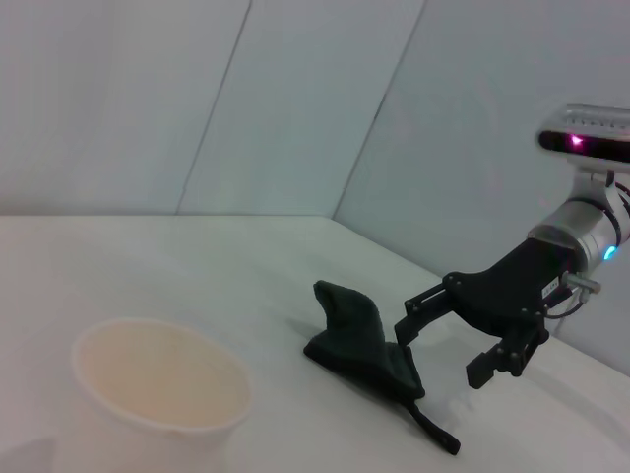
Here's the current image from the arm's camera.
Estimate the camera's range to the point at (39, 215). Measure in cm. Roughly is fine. 55 centimetres
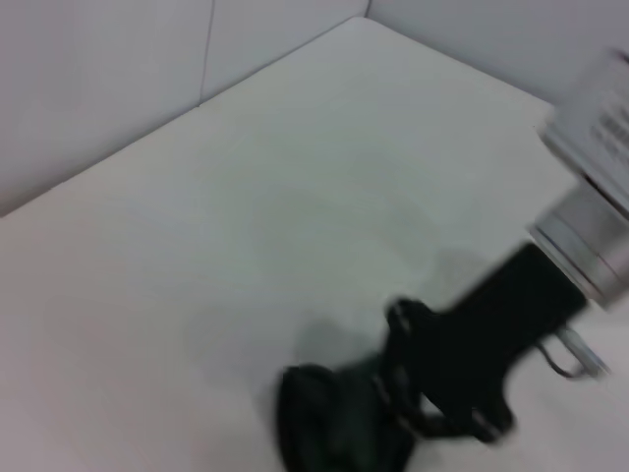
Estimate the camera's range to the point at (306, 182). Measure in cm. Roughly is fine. 55 centimetres
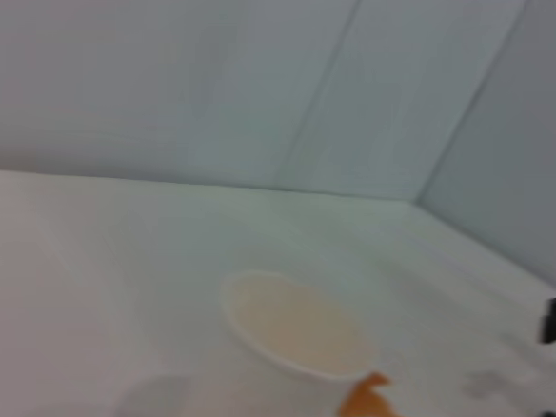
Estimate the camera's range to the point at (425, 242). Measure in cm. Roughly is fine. 79 centimetres
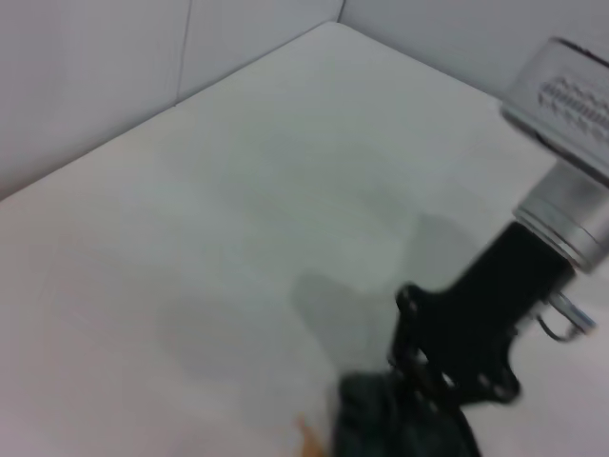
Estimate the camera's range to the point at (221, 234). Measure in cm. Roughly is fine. 47 centimetres
